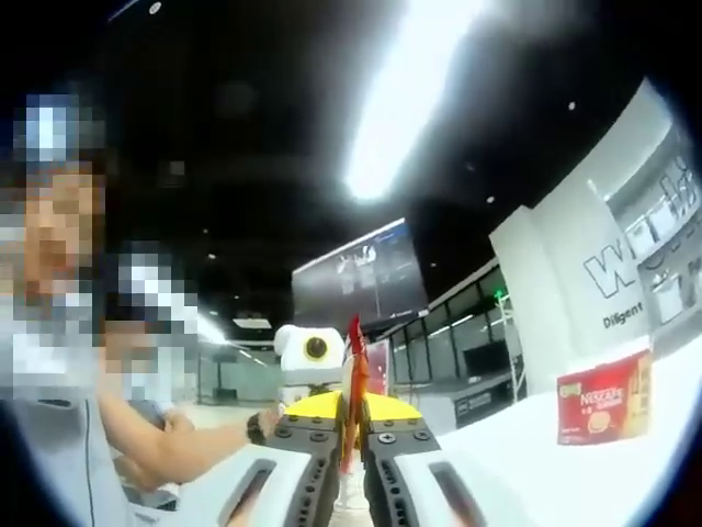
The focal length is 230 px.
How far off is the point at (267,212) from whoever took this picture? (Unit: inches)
I'd say 89.6 in.
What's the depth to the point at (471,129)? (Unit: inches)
Maybe 57.2 in.
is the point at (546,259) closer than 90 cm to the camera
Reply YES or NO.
NO
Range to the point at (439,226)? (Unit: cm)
Roughly 256.5 cm from the viewpoint.
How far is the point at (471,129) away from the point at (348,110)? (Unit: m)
1.044 m or so.
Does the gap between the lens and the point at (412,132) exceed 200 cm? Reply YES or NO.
NO
